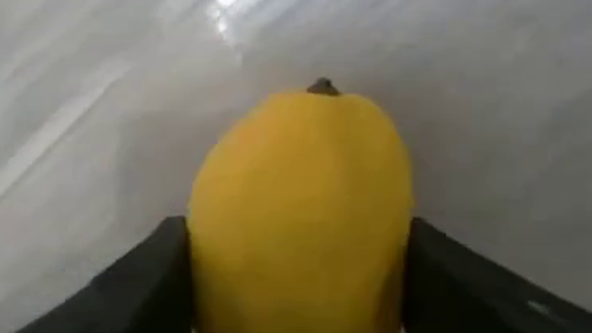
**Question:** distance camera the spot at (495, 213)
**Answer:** ~0.140 m

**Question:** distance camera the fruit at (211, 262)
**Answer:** ~0.090 m

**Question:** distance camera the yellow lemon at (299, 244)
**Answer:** ~0.088 m

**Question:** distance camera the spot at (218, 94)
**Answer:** ~0.133 m

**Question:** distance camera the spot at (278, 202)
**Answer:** ~0.088 m

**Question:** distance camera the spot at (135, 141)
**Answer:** ~0.135 m

